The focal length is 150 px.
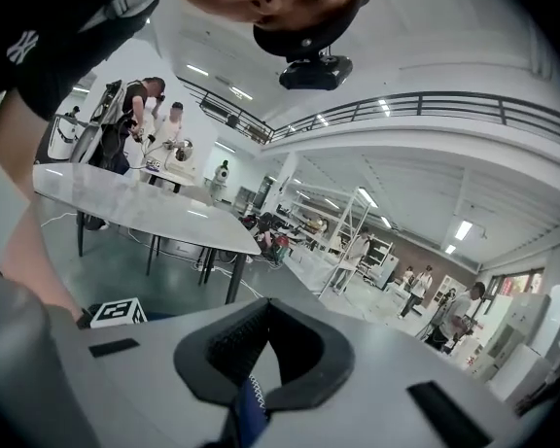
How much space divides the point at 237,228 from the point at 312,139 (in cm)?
311.2

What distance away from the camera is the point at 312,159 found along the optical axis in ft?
13.950

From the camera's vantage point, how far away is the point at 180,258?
4.535ft

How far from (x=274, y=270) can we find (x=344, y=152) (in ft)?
7.900

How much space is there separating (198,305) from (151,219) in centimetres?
88.5

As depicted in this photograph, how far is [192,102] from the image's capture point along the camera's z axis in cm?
268.1

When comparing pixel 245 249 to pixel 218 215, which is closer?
pixel 245 249

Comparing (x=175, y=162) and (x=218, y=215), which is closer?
(x=218, y=215)

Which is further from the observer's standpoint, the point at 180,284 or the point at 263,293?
the point at 263,293

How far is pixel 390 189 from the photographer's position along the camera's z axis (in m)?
3.292

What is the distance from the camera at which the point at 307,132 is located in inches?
122.31

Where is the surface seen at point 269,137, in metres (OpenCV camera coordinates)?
(-0.396, -3.606, 5.636)

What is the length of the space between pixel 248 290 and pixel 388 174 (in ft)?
11.616

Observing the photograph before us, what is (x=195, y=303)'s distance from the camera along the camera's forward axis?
3.143ft

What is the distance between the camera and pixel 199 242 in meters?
0.425

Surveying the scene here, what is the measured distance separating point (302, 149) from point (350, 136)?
127.0 cm

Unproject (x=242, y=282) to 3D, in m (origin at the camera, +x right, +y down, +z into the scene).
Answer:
(-0.419, 0.659, 1.556)

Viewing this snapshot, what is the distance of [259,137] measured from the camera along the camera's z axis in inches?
218.16

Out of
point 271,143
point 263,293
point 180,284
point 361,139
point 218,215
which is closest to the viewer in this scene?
point 218,215

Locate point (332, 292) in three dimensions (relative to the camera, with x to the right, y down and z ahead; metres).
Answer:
(1.243, 1.570, 3.136)

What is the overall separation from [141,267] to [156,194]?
80.1 cm

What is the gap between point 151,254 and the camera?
0.925m

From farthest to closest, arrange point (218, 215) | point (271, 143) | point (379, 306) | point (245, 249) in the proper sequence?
point (271, 143) > point (379, 306) > point (218, 215) > point (245, 249)
